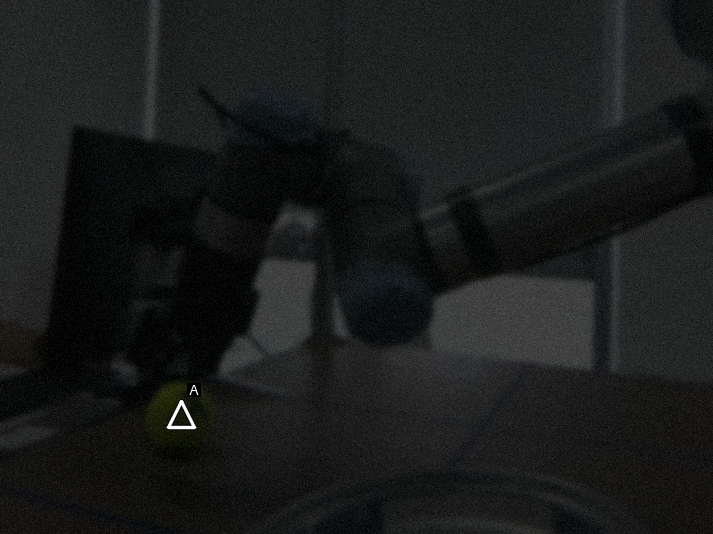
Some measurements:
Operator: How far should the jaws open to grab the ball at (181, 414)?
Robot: 2.7 inches
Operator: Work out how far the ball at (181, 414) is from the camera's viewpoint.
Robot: 30.3 inches
